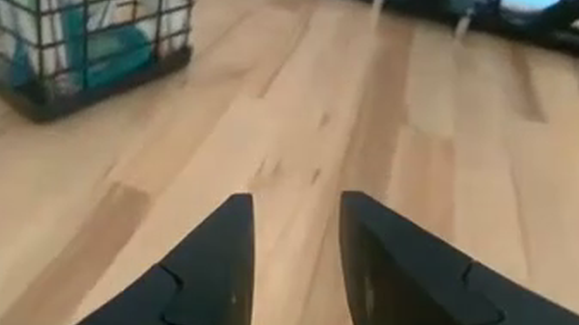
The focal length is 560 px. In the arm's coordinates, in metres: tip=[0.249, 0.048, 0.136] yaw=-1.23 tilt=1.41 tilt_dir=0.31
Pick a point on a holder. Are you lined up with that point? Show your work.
Holder: pixel (66, 55)
Spot straight below the gripper: below the picture
Gap right in the picture ≈ -0.121 m
Gap up in the picture ≈ 0.258 m
Picture right, in the arm's axes = (cos(yaw), sin(yaw)) = (cos(-1.23), sin(-1.23)) = (0.334, -0.942)
Picture up, in the arm's axes = (-sin(yaw), cos(yaw)) = (0.942, 0.334)
Move = gap right * picture right + gap up * picture up = -0.121 * (0.334, -0.942) + 0.258 * (0.942, 0.334) = (0.203, 0.200) m
Goal = tip + move = (0.249, 0.048) + (0.203, 0.200) = (0.452, 0.248) m
Distance to move = sqrt(0.203^2 + 0.200^2) = 0.285 m
Lined up (within 0.02 m)? 0.285 >= 0.02, so no
